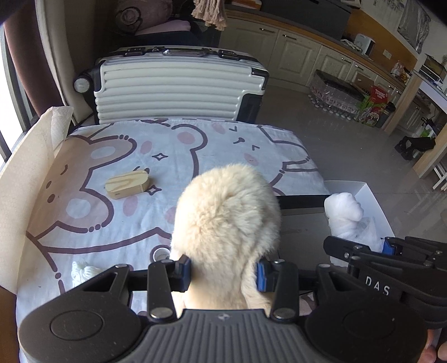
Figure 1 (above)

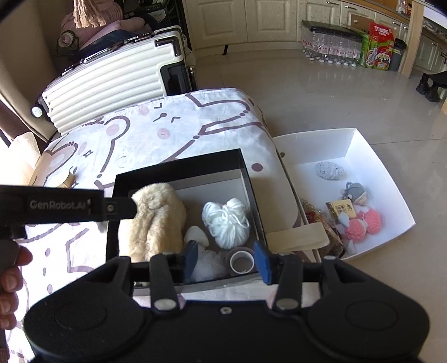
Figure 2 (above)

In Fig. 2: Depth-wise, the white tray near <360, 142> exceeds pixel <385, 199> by 6.7 centimeters.
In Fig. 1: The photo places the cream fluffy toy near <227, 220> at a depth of 12.2 centimeters.
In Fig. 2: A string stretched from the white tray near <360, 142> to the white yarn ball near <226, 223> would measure 45.6 centimeters.
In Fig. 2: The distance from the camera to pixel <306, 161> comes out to 55.2 centimeters.
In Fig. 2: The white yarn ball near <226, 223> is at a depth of 26.3 centimeters.
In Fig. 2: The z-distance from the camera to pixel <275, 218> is 31.3 centimeters.
